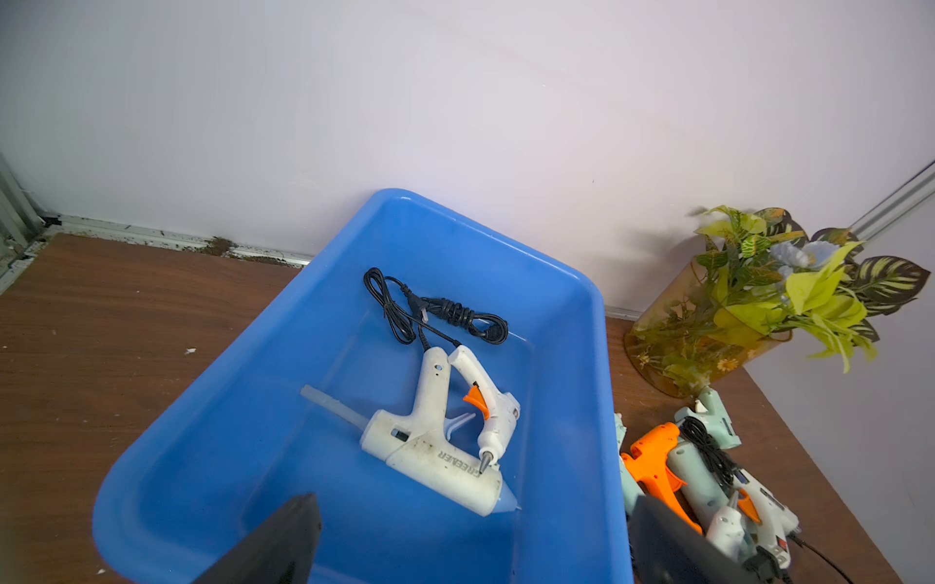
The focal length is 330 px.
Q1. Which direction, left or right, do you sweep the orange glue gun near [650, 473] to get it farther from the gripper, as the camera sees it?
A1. right

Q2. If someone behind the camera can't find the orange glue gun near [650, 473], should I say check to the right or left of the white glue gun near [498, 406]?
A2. right

